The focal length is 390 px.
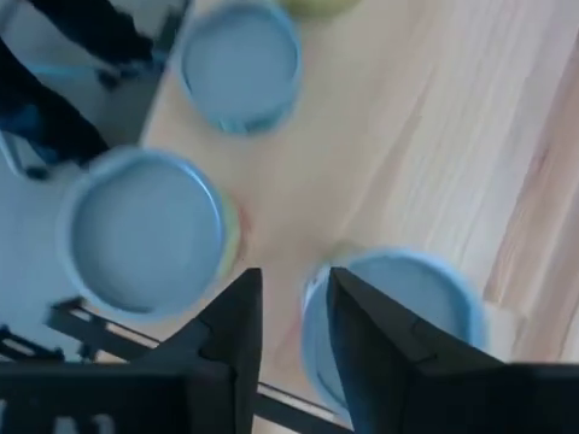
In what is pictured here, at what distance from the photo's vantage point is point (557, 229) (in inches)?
14.44

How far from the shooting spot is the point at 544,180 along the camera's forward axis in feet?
1.208

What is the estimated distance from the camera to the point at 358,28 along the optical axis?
0.224m

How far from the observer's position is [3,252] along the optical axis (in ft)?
3.523

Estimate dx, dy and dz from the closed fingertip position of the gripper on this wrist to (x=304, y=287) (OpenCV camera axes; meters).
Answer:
(0.007, 0.020, 0.112)

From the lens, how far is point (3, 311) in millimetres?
1070

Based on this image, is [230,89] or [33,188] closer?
[230,89]

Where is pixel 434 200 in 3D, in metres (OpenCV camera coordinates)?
(0.079, -0.009, 0.223)

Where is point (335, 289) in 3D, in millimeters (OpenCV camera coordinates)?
(11, 18, 99)

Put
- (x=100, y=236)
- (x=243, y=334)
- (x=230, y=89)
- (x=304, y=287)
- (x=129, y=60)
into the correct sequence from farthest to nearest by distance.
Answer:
(x=129, y=60)
(x=304, y=287)
(x=230, y=89)
(x=100, y=236)
(x=243, y=334)

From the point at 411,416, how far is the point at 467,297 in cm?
8.6

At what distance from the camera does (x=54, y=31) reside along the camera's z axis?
108.2 centimetres

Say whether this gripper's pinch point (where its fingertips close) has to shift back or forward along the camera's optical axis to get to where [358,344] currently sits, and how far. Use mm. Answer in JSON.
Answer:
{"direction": "back", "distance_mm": 26}

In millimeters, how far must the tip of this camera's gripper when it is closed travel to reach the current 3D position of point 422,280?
54

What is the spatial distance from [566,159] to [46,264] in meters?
1.194

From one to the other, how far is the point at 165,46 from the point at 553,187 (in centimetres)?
96.7

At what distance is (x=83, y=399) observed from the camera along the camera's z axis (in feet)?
0.113

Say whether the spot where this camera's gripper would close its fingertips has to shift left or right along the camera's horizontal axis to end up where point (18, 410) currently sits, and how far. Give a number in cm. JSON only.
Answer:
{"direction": "left", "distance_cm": 2.7}

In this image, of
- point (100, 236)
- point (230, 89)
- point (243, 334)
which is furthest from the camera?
point (230, 89)

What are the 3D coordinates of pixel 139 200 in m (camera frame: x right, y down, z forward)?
(-0.058, -0.006, 0.148)

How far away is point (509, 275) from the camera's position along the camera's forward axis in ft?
1.202

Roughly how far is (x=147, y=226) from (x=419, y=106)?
16.1 cm

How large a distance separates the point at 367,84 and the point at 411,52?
0.030 meters

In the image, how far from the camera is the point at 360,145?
0.223m

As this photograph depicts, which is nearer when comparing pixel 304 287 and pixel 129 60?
pixel 304 287

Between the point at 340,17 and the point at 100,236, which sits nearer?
the point at 100,236

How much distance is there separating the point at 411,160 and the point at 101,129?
1.065 metres
